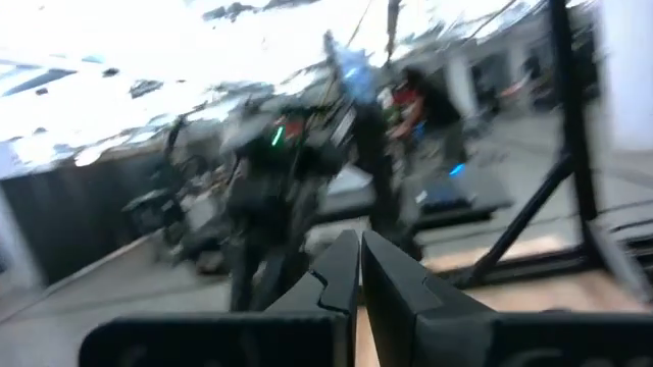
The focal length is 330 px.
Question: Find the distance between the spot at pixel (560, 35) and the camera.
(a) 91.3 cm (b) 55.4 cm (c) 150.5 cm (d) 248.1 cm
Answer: b

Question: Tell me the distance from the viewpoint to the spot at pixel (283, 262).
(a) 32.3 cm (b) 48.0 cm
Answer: a

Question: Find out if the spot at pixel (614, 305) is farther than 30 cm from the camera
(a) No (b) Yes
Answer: b

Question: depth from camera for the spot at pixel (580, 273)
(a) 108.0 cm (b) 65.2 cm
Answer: b

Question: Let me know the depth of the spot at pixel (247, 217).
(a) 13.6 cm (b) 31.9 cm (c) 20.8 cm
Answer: b

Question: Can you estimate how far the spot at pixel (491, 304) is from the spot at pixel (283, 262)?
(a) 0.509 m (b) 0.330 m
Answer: a

